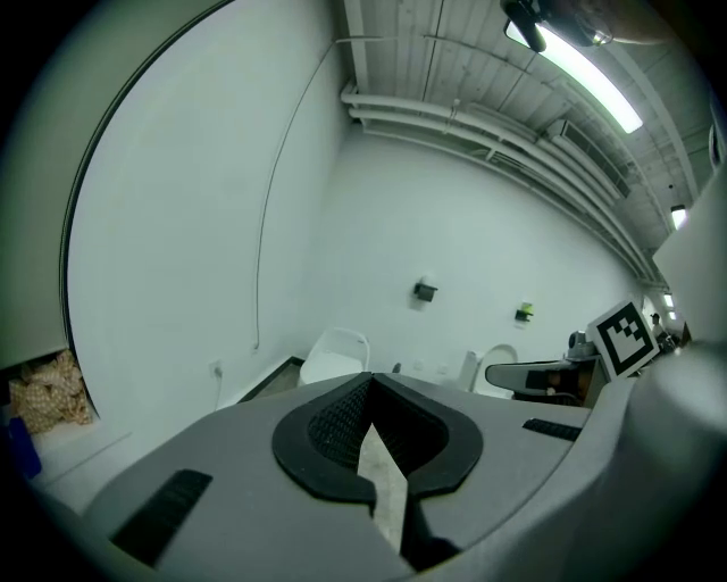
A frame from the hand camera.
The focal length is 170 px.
Report the depth value at point 226,231.
Options: 2.0 ft | 0.9 ft
2.0 ft
What is the distance between the camera and point 354,380?
Options: 0.1 ft | 0.2 ft | 0.3 ft
0.3 ft
distance from point 386,285 to point 325,402?
Options: 2.5 ft | 4.9 ft
4.9 ft
Can you tell how far point 358,139 is from the camera?
Options: 2.8 ft | 4.8 ft | 1.7 ft
4.8 ft
is point 347,168 further away than 8 ft from cam
Options: Yes | No
No
